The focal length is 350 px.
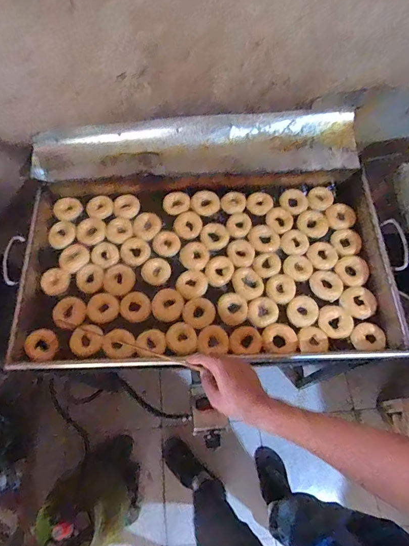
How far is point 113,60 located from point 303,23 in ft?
1.26

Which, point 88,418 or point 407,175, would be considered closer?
point 407,175

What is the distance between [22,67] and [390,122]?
1.16m

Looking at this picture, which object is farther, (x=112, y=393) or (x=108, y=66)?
(x=112, y=393)

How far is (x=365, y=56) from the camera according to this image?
0.79 metres

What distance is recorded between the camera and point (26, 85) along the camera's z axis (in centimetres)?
74.2

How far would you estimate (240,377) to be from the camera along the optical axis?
57.2cm

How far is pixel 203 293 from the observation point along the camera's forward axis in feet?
2.80

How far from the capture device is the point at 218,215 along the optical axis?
0.93 meters

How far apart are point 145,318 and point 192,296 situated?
124 millimetres

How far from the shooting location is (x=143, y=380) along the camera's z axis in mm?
1502

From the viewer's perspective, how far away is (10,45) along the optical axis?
657mm

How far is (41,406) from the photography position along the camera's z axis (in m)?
1.35

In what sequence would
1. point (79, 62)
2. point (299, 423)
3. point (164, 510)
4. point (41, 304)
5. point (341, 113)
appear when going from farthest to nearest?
1. point (164, 510)
2. point (341, 113)
3. point (41, 304)
4. point (79, 62)
5. point (299, 423)

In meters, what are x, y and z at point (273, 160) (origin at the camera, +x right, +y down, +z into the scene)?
(0.181, -0.300, 0.931)

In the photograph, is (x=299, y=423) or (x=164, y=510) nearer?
(x=299, y=423)

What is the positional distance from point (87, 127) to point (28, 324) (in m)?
0.51

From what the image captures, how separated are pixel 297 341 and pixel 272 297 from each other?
0.12 meters

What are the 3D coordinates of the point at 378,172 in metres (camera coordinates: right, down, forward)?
(0.483, -0.278, 0.986)

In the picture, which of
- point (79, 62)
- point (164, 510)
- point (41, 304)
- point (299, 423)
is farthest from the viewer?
point (164, 510)

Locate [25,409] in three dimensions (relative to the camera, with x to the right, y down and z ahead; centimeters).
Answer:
(-68.8, 52.2, 132.1)

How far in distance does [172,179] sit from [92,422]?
106.1cm

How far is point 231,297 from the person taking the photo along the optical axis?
84.8 centimetres
